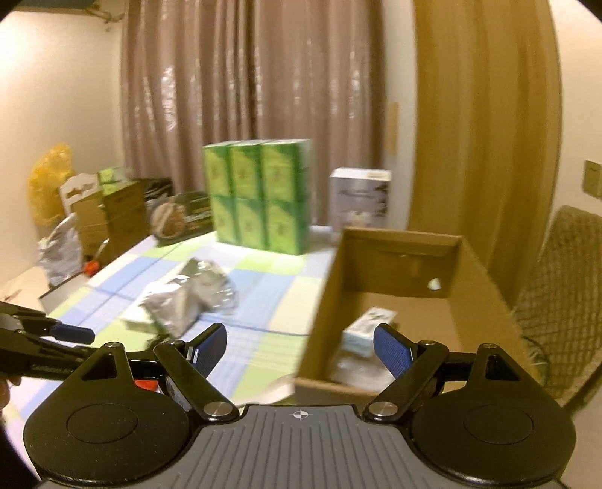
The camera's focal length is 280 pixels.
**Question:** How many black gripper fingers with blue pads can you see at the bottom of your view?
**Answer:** There are two black gripper fingers with blue pads.

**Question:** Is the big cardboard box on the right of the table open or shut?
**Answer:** Open

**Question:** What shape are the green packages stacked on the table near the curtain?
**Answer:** They are rectangular, like upright blocks.

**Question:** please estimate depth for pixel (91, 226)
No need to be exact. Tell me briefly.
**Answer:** From the lens, pixel (91, 226) is about 43 inches away.

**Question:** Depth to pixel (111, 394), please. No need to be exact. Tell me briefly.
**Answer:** Pixel (111, 394) sits 2 inches from the camera.

